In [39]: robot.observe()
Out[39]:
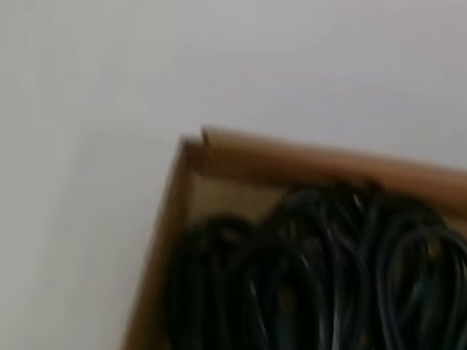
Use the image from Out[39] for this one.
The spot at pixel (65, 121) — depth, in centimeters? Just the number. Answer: 31.5
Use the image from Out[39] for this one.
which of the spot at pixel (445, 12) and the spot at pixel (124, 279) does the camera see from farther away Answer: spot at pixel (445, 12)
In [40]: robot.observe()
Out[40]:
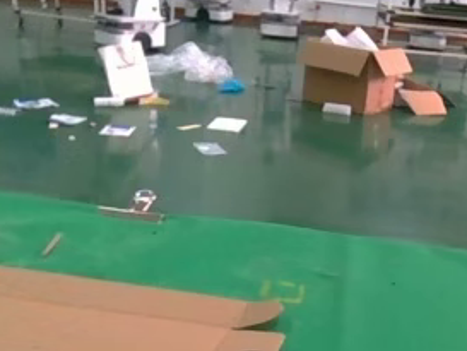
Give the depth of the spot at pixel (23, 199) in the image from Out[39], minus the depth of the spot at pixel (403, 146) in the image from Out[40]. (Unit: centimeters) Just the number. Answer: -334.5
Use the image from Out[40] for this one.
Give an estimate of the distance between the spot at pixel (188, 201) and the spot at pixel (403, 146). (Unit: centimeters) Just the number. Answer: 137.6
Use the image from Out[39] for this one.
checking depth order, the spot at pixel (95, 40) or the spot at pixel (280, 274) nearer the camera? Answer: spot at pixel (280, 274)
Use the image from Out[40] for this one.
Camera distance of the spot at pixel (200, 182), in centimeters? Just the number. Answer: 309.0
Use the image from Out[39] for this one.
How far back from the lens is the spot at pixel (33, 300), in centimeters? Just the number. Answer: 29.1
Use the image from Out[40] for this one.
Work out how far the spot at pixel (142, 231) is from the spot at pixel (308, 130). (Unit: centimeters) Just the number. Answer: 318.7
